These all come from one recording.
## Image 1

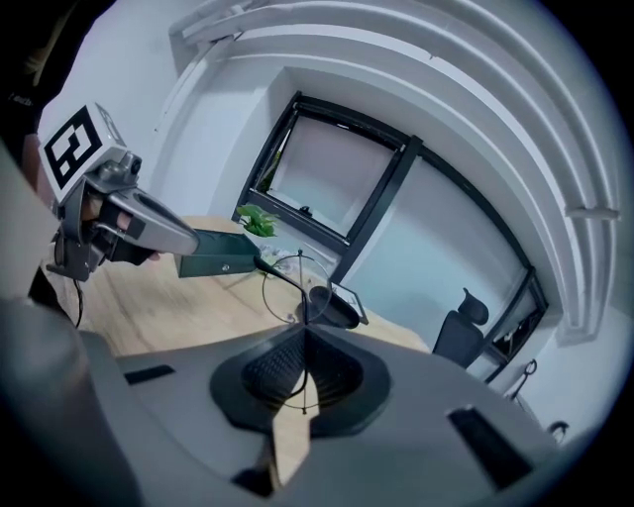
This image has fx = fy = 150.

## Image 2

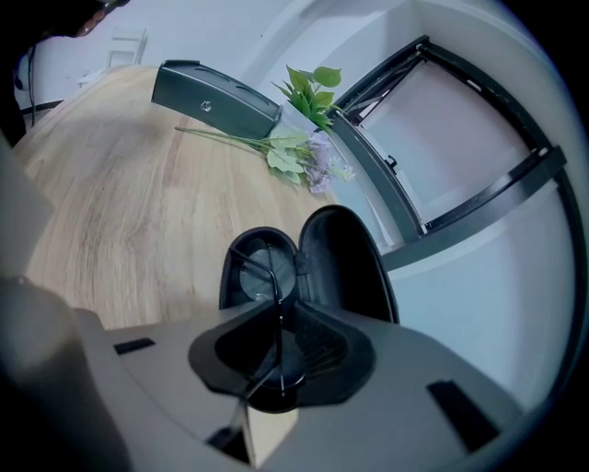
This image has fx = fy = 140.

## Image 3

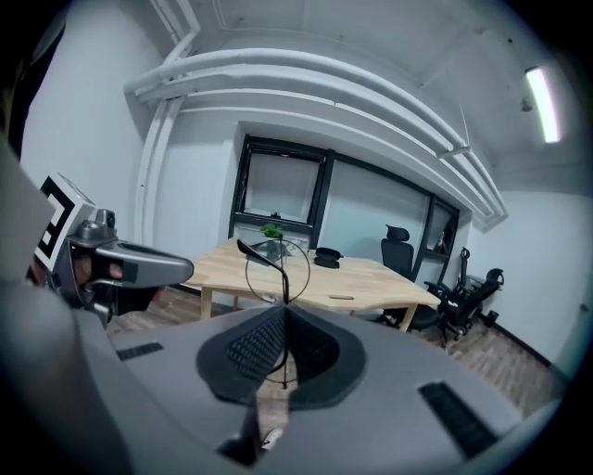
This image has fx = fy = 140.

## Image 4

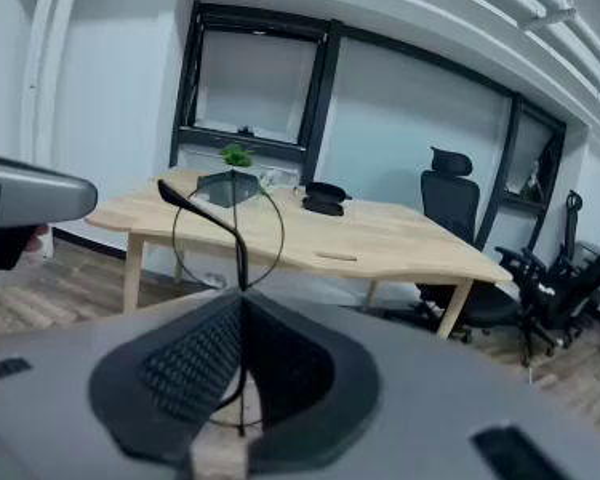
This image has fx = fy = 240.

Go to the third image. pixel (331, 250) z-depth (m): 0.912
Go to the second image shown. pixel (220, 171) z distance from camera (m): 0.175
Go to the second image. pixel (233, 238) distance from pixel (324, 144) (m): 0.216
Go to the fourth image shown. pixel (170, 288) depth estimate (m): 1.364
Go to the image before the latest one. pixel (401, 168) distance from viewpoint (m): 1.270
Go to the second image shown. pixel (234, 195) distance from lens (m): 0.174
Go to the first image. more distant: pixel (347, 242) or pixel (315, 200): pixel (315, 200)
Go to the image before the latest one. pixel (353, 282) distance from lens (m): 0.703
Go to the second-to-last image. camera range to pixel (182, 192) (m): 1.074
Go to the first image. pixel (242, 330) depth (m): 0.290
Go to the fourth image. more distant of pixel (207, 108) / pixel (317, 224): pixel (207, 108)
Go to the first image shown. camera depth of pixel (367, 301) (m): 1.106
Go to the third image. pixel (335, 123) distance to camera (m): 1.075
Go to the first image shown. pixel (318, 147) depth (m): 1.001
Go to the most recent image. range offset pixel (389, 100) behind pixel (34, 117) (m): 0.790
